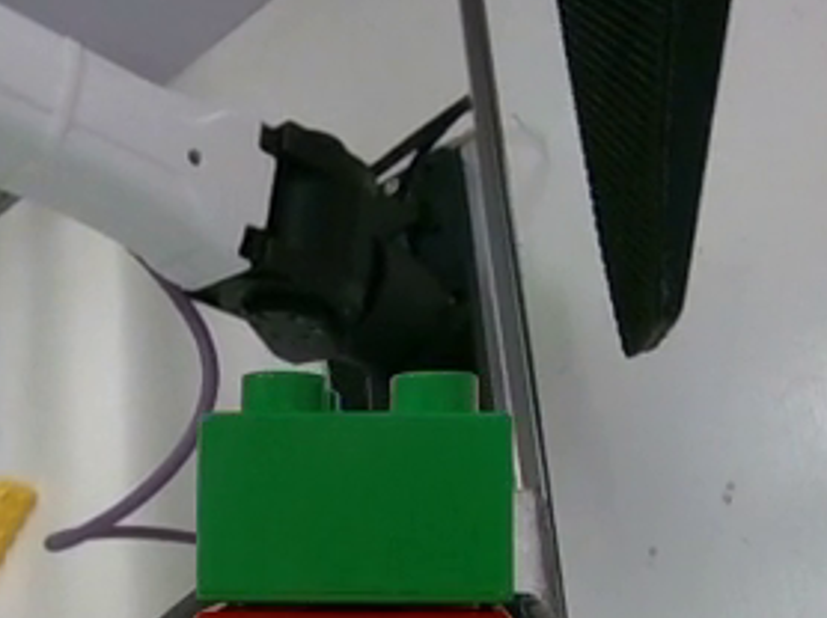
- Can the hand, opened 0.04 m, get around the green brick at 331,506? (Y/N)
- Y
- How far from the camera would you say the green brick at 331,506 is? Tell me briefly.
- It's 0.115 m away.
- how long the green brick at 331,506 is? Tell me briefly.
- Approximately 0.031 m.
